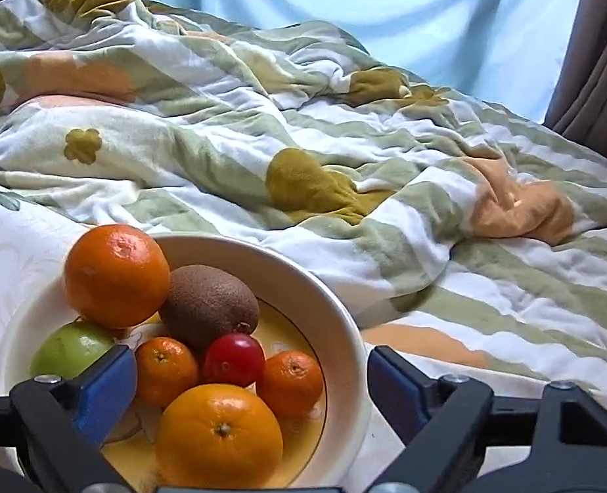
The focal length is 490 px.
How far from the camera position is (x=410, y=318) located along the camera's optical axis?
0.554 meters

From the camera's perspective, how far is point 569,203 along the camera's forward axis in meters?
0.744

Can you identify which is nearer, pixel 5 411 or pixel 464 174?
pixel 5 411

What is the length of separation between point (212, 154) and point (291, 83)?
1.081 feet

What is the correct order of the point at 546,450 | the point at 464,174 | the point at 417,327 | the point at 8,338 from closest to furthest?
the point at 546,450 < the point at 8,338 < the point at 417,327 < the point at 464,174

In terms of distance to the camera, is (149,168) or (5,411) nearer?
(5,411)

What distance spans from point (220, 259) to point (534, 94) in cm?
126.6

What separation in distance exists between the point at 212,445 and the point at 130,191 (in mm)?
538

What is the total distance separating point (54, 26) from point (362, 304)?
2.906 feet

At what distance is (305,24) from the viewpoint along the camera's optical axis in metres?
1.161

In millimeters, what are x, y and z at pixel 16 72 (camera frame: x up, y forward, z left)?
(337, 779, 542)

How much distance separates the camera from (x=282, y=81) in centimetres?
93.0

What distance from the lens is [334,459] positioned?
0.694 feet

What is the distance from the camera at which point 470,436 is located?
3.01 inches

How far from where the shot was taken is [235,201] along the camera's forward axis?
678 millimetres

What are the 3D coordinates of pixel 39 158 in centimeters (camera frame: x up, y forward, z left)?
(13.4, 65.5, 39.6)

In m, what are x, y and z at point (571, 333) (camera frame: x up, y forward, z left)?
(-0.113, 0.571, -0.357)

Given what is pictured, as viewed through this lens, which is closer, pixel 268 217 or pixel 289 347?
pixel 289 347

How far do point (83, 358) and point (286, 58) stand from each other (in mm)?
956

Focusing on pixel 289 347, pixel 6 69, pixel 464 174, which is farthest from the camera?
pixel 6 69

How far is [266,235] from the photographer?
625 millimetres

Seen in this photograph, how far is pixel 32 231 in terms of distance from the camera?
0.328 m

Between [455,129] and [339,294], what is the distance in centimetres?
57.2
